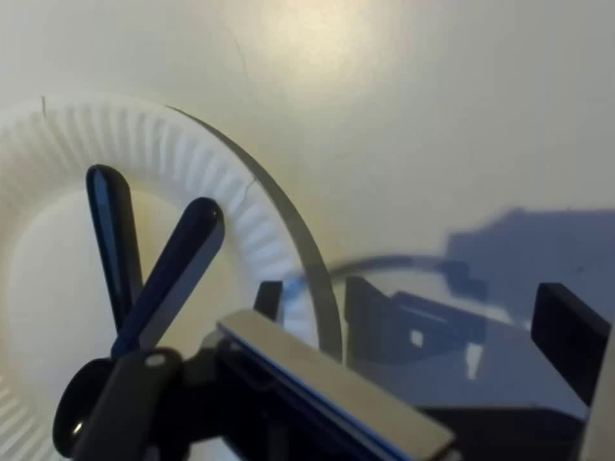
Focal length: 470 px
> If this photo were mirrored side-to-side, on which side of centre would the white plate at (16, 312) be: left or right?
right
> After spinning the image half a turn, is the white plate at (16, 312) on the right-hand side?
yes
